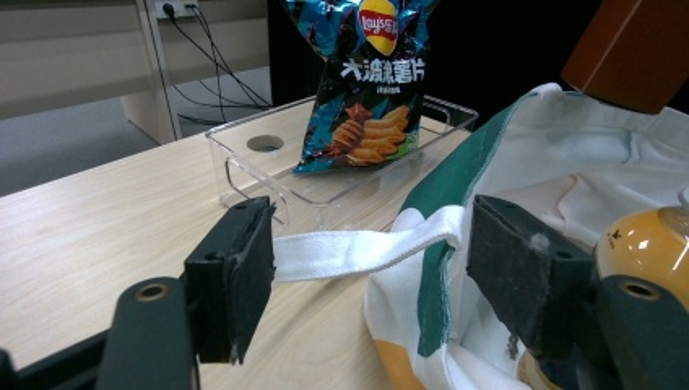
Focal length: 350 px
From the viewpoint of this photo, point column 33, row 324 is 0.241 m away.
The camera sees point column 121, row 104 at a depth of 2.086 m.
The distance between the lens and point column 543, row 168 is 0.299 m.
